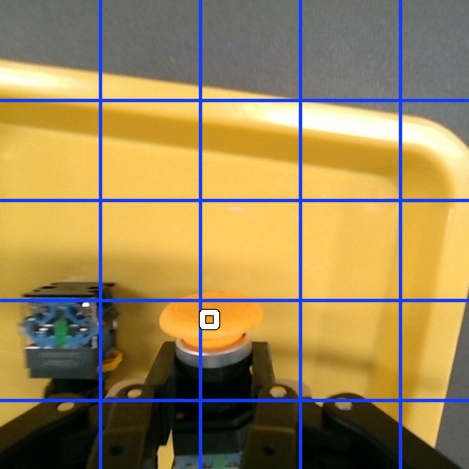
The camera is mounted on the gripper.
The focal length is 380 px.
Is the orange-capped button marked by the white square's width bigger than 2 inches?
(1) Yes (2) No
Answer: 2
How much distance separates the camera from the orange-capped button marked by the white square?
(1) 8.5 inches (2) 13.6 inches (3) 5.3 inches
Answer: 3
